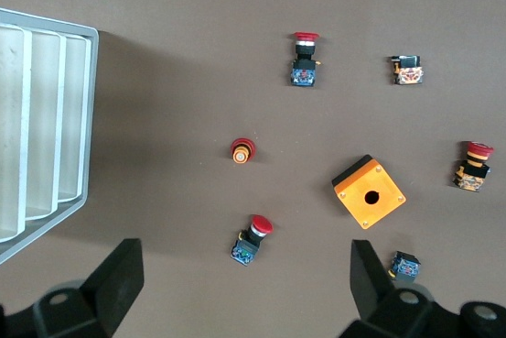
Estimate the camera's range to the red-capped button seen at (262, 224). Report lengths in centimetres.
57.3 cm
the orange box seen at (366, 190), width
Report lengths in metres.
0.076 m
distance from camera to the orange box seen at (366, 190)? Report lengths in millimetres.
520 mm
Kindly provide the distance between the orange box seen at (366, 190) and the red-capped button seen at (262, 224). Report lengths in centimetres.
17.6 cm
